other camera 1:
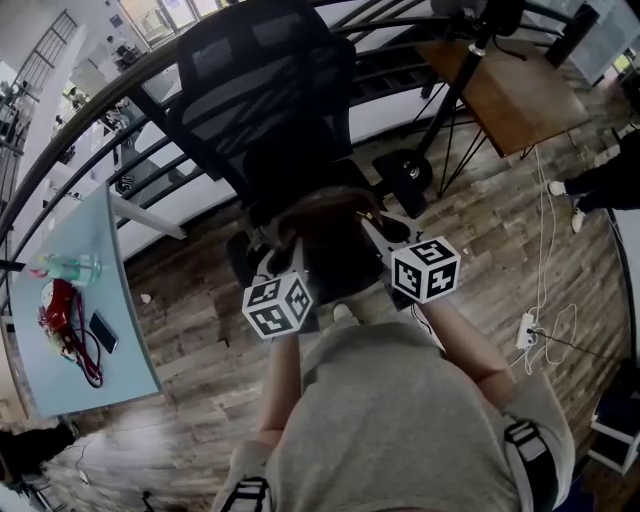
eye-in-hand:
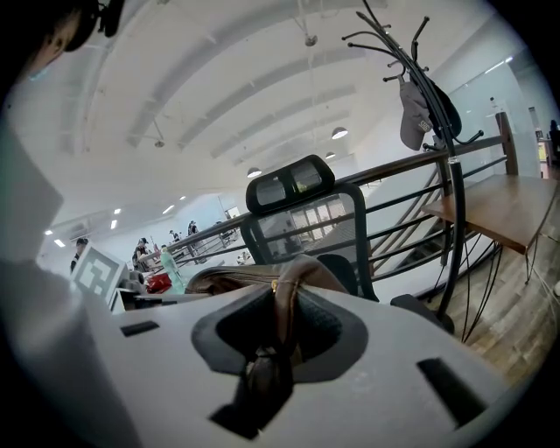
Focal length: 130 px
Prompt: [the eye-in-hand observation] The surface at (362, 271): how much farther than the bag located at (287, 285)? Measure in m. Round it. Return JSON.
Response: {"value_m": 0.3}

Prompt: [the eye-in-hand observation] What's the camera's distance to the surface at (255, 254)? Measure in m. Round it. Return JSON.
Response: {"value_m": 0.6}

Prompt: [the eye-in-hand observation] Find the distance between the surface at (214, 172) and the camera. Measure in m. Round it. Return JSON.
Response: {"value_m": 5.0}

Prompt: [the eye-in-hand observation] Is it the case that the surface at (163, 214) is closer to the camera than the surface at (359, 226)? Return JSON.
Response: {"value": false}

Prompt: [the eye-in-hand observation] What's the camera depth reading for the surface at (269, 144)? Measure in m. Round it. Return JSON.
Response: {"value_m": 4.5}

